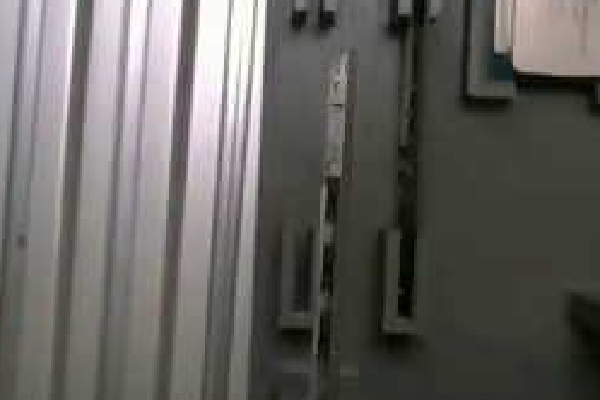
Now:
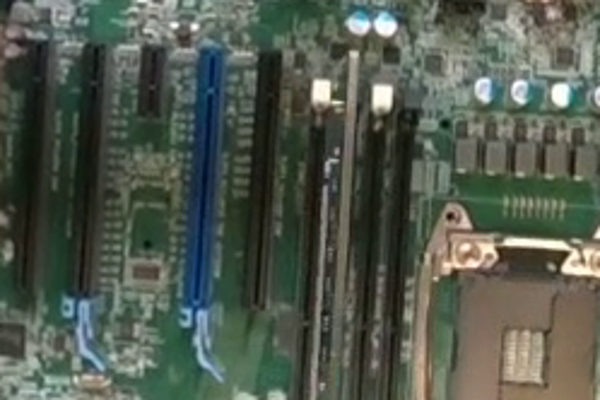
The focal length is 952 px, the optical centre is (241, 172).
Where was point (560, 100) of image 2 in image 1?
out of view
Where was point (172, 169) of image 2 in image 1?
out of view
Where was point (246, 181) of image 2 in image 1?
out of view
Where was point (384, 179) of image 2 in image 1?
out of view
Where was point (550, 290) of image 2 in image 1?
out of view
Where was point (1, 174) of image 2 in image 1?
out of view
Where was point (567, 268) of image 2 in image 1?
out of view
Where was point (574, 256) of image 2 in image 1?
out of view
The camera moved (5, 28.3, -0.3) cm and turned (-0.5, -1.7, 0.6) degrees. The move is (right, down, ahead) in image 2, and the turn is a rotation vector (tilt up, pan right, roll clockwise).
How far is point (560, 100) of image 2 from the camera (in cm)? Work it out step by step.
Match in image 1: out of view, so can't triangulate
Estimated depth ≈ 32.8 cm
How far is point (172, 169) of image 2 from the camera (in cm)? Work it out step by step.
Match in image 1: out of view, so can't triangulate
Estimated depth ≈ 34.1 cm
